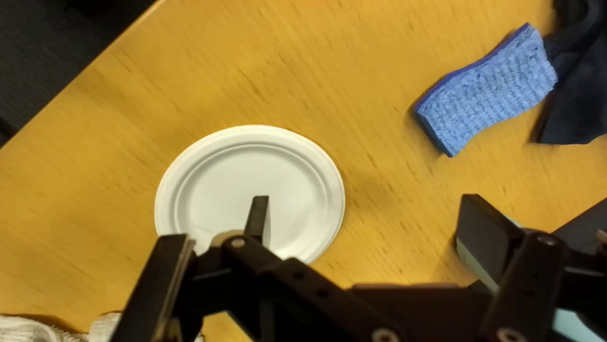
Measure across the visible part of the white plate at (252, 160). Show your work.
Actual size ~ 16.6 cm
Edges: (160, 183), (344, 199)
Size in the image = sqrt((344 - 160)**2 + (199 - 183)**2) = 185 px
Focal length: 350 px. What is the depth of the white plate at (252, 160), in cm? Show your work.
Distance from the camera = focal length * actual size / size in the image = 350 * 16.6 / 185 = 31.4 cm
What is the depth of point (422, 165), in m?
0.34
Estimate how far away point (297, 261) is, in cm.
10.2
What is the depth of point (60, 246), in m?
0.32
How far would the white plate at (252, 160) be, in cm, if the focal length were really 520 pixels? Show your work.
Distance from the camera = focal length * actual size / size in the image = 520 * 16.6 / 185 = 46.7 cm
